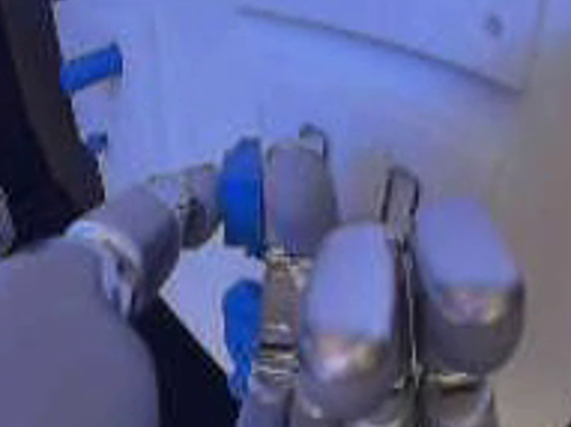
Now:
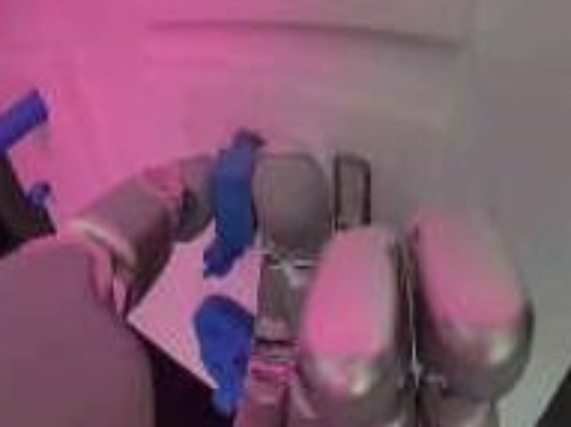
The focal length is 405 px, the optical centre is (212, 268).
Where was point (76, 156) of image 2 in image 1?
[141, 117]
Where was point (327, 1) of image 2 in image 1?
[409, 27]
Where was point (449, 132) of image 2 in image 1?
[497, 170]
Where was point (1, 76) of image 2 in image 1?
[82, 22]
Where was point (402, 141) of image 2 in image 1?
[454, 168]
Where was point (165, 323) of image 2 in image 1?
[196, 303]
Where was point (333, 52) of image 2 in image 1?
[406, 74]
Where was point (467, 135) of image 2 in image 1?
[512, 176]
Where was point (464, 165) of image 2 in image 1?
[506, 203]
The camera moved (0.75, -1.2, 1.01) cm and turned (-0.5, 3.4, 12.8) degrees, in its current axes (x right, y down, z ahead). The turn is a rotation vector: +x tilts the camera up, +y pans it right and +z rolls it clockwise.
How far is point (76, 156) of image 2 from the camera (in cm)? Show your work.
Match in image 1: (141, 117)
Lens distortion: too large to triangulate
Estimated depth: about 23.8 cm
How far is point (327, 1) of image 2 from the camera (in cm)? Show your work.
Match in image 1: (409, 27)
Lens distortion: too large to triangulate
Estimated depth: about 8.9 cm
